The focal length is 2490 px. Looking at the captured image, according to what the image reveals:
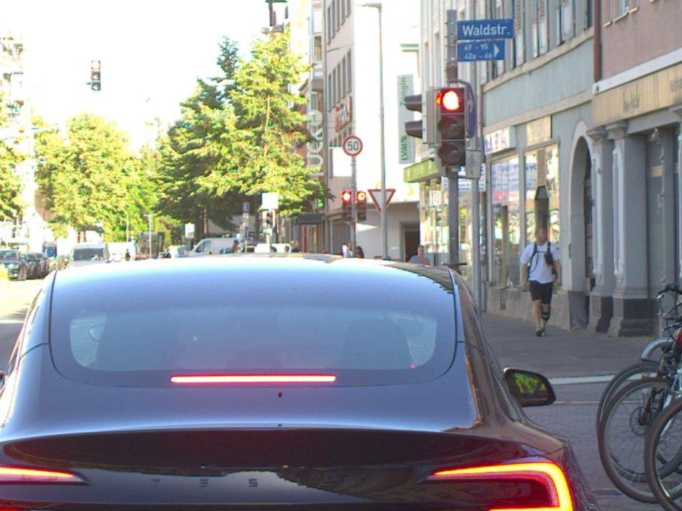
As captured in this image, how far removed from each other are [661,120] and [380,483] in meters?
31.1

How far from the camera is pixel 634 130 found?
126ft

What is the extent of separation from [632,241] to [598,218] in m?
4.00

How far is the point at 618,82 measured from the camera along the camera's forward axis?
3961 centimetres

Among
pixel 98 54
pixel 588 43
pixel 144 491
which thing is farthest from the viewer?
pixel 98 54

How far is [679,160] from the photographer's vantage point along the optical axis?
1475 inches

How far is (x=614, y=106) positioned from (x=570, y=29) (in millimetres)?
4676

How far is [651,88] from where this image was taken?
120 feet

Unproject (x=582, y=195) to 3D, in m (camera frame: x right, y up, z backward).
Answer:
(4.26, 1.06, -44.09)

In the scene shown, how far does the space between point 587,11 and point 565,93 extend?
3600mm

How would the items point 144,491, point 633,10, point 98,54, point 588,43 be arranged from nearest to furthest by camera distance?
point 144,491 → point 633,10 → point 588,43 → point 98,54

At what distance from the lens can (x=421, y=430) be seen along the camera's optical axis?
584cm

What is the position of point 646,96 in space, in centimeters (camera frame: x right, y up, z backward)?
(453, 234, -3711)

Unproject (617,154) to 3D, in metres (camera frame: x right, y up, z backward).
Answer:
(4.35, 1.59, -39.44)

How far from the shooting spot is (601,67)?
4181 centimetres

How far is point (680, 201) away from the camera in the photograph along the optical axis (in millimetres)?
37453

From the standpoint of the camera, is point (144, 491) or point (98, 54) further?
point (98, 54)

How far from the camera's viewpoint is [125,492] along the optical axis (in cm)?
571

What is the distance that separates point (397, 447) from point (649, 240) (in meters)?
32.1

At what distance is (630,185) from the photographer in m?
39.2

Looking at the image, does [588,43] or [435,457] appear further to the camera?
[588,43]

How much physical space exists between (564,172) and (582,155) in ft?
9.21

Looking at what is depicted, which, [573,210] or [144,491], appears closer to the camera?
[144,491]
